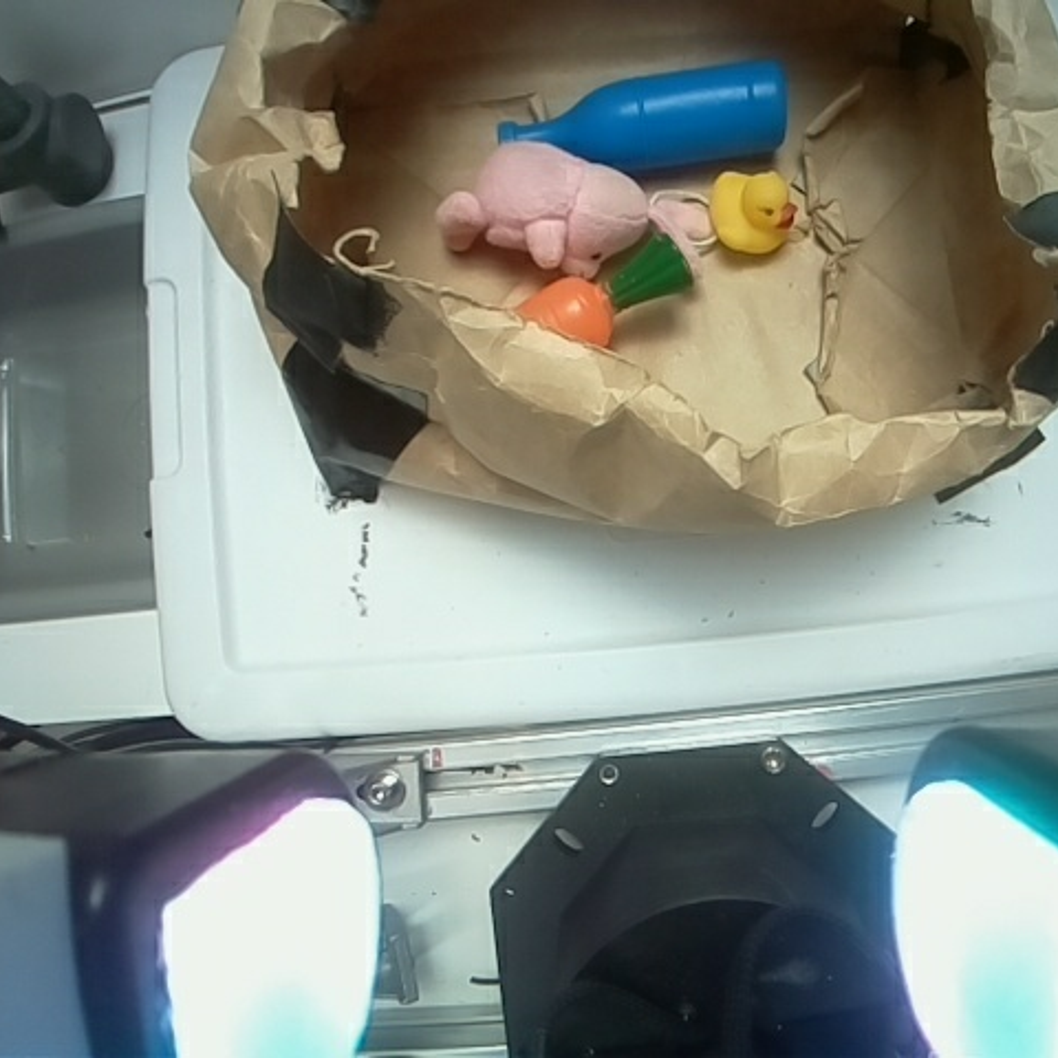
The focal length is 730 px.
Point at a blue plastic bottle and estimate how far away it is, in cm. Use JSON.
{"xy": [719, 111], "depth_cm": 26.5}
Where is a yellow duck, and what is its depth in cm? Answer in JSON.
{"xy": [752, 214], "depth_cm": 27.0}
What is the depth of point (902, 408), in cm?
28.4
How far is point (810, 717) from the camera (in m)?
0.282
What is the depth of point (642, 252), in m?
0.257
